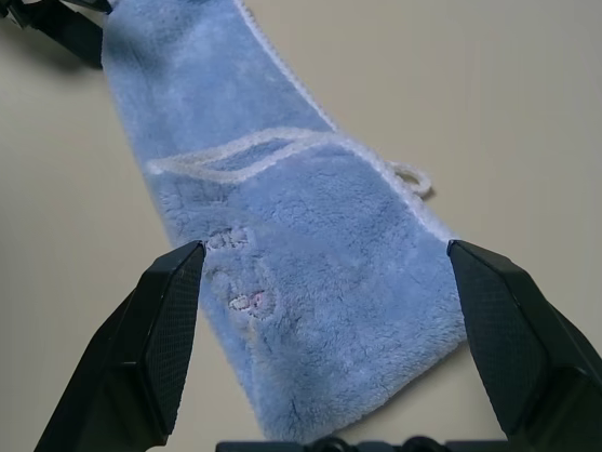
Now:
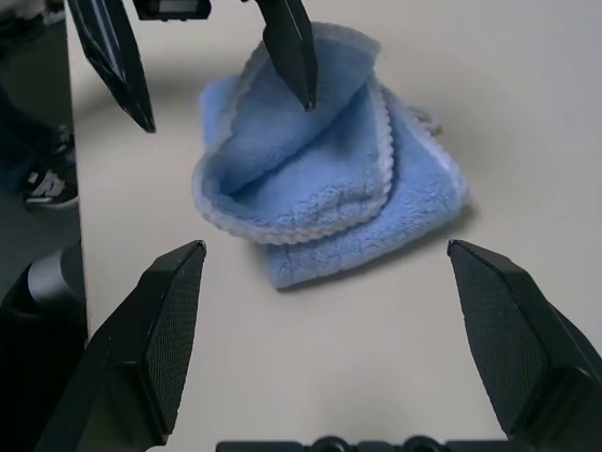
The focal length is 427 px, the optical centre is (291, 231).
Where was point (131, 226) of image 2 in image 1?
out of view
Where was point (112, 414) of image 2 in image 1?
on the gripper
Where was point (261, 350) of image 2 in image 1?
[131, 269]
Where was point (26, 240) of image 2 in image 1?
out of view
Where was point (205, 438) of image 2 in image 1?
[77, 353]
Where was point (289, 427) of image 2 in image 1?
hidden
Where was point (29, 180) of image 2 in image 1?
out of view
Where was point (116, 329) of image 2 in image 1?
on the gripper
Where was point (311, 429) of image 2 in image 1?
hidden
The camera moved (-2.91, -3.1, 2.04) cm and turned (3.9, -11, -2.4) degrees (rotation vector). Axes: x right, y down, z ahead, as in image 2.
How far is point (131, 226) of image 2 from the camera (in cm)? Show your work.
In image 1: out of view, so can't triangulate
Estimated depth ≈ 30.1 cm
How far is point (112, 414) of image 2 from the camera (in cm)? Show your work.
In image 1: it moves with the camera, so can't triangulate
Estimated depth ≈ 7.7 cm
